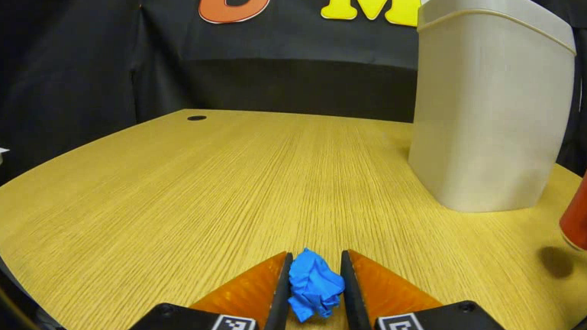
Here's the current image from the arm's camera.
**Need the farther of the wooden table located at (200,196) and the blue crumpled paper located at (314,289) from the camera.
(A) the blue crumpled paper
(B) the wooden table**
B

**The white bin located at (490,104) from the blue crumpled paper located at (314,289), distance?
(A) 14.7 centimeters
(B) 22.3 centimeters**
B

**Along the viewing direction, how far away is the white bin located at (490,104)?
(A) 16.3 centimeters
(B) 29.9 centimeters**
A

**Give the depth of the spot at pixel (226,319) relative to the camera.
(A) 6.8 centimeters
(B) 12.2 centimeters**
A

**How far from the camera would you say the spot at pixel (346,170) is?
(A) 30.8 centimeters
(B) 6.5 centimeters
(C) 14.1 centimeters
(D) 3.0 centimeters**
A

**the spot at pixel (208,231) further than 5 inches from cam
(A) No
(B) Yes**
B

